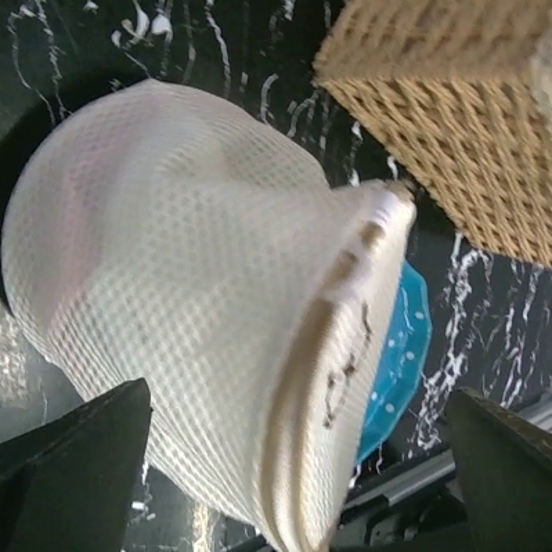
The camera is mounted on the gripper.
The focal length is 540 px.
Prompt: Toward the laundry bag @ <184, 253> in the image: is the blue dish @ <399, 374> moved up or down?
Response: up

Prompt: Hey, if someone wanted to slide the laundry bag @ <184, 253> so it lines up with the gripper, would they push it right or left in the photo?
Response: right

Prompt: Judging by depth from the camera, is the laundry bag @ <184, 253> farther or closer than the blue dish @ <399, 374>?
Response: closer

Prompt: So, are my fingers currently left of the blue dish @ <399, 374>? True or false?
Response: True.

